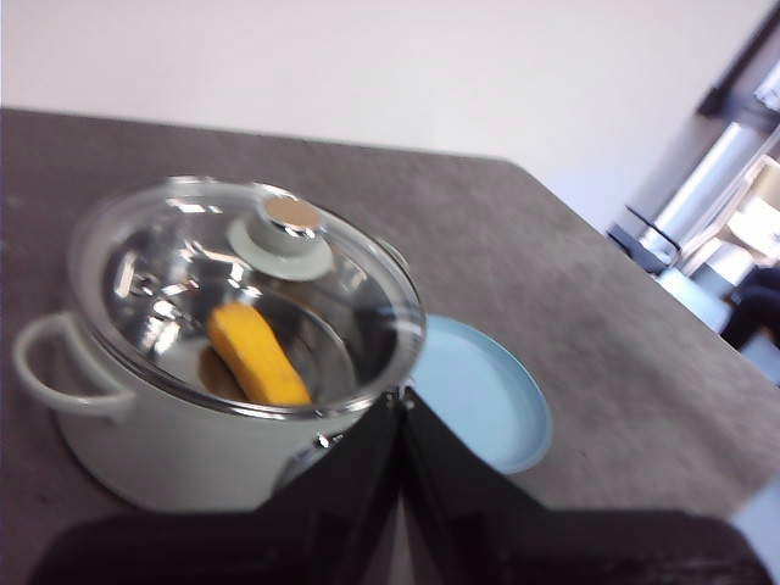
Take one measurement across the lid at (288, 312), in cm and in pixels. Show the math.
Real size ≈ 22.8 cm
Edges: (73, 240), (416, 355)
Size in pixels = sqrt((416 - 73)^2 + (355 - 240)^2) = 362 px
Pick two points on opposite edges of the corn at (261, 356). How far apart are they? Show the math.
Real size ≈ 3.7 cm
Edges: (234, 375), (278, 345)
Size in pixels = sqrt((278 - 234)^2 + (375 - 345)^2) = 53 px
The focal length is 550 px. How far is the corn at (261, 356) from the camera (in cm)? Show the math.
Depth = focal length * real size / size in pixels = 550 * 3.7 / 53 = 38.4 cm
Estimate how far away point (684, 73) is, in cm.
135.6
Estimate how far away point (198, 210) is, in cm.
42.4
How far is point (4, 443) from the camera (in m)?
0.36
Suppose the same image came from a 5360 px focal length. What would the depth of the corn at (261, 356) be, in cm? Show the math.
Depth = focal length * real size / size in pixels = 5360 * 3.7 / 53 = 374.2 cm
